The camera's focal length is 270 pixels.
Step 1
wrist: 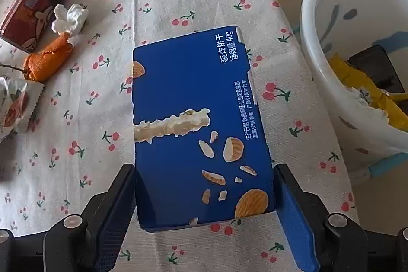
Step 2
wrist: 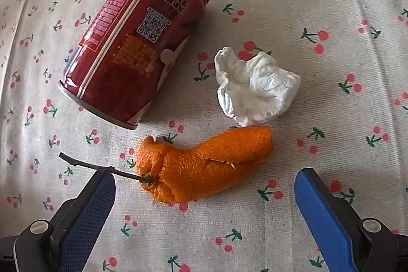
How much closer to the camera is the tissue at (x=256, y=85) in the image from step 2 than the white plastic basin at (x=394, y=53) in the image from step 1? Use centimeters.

15.7 cm

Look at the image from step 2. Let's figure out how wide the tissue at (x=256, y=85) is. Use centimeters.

4.0 cm

